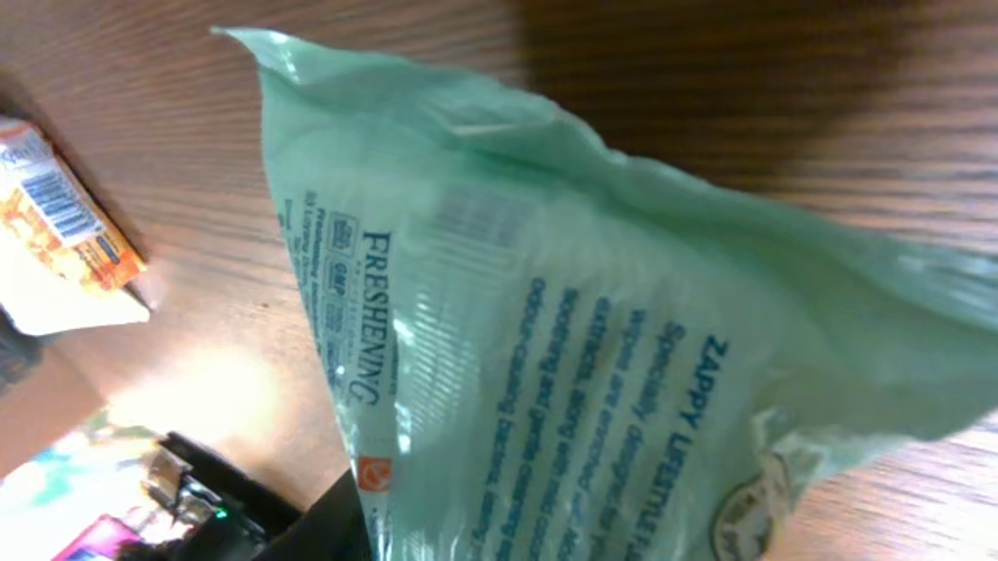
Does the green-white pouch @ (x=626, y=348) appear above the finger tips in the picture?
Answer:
Yes.
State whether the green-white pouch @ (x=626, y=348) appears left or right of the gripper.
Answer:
Right.
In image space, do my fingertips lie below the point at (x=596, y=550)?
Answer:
No.
